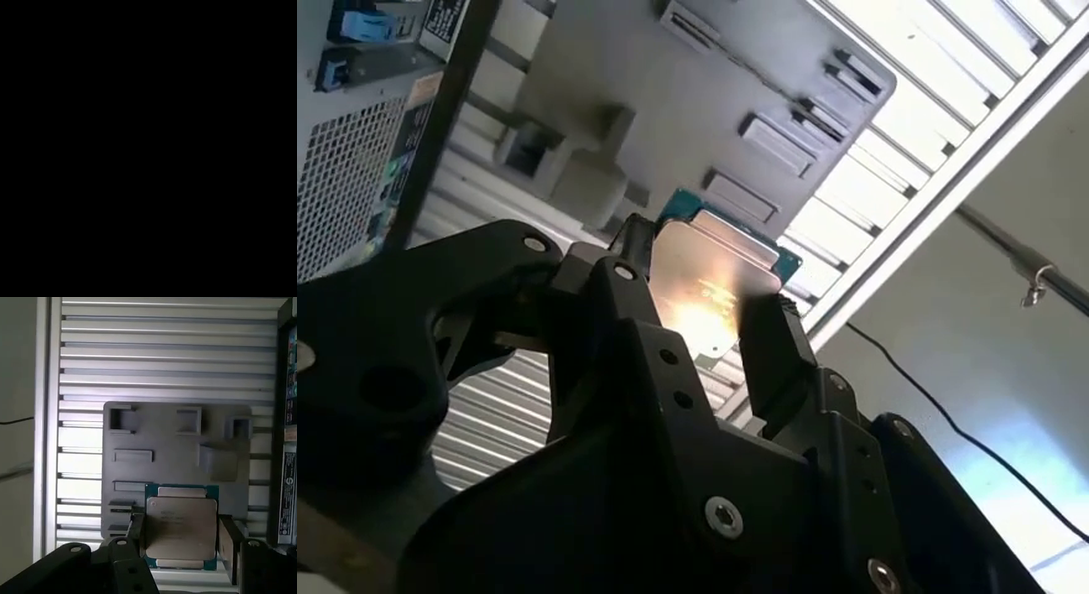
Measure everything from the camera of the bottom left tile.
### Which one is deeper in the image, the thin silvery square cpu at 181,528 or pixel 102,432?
pixel 102,432

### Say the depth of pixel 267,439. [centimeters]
about 38 centimeters

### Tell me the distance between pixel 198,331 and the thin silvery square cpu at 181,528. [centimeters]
about 32 centimeters

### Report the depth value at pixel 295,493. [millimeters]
about 358 millimeters

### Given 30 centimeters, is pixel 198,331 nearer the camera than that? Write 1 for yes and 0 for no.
0

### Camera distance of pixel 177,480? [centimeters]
about 39 centimeters

